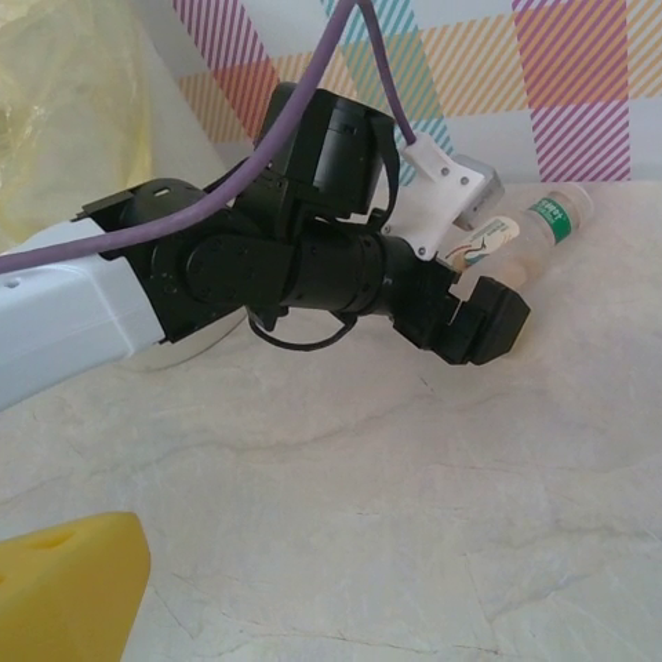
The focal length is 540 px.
Q: If a pan meant to centre the white-capped green-labelled bottle at (509, 251) went the wrong way, which edge of the view would the white-capped green-labelled bottle at (509, 251) drift toward, left or right?
A: right
Q: If you kept only the pixel columns with index below width / 2, would the white-capped green-labelled bottle at (509, 251) still be visible?
A: no
